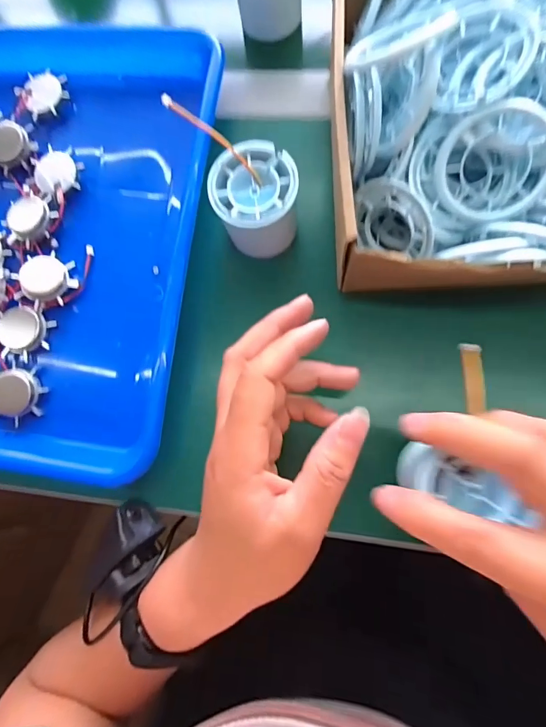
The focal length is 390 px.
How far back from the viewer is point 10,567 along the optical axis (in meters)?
0.707

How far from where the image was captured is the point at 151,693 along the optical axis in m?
0.300

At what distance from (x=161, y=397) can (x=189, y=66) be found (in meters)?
0.259

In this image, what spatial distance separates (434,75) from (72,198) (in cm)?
25.9

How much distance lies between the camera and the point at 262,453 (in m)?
0.185

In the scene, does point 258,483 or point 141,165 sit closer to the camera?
point 258,483

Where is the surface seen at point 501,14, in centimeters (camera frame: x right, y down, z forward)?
(11.6, -17.7, 19.7)

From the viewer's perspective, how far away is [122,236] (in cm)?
29.3

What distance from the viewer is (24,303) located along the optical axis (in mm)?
281

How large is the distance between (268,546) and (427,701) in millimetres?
258

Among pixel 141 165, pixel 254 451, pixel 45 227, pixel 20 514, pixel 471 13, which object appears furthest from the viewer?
pixel 20 514

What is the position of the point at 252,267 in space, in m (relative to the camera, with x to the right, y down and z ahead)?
(-0.016, -0.076, 0.307)

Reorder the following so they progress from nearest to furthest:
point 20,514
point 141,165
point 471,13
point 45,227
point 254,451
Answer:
point 254,451
point 471,13
point 45,227
point 141,165
point 20,514

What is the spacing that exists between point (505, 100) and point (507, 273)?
0.085 meters

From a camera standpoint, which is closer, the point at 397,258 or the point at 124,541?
the point at 397,258

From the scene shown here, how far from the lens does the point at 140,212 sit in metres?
0.295

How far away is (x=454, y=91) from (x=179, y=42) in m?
0.214

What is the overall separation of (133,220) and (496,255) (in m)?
0.245

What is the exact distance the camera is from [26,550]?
73.5 cm

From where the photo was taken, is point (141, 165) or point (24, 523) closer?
point (141, 165)

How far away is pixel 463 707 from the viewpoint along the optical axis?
1.061 feet

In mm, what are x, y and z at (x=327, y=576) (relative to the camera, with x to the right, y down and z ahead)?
(47, 184, 342)

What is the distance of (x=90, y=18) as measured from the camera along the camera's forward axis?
0.907m
